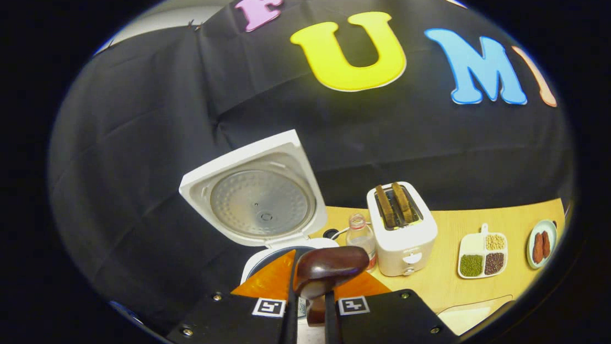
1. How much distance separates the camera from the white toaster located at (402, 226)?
11.5in
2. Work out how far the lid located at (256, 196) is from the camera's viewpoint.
11.7in
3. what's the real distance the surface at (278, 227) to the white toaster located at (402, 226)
9.8in
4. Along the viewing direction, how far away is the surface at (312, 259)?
3.0in
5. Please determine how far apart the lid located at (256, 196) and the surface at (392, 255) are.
11.1in
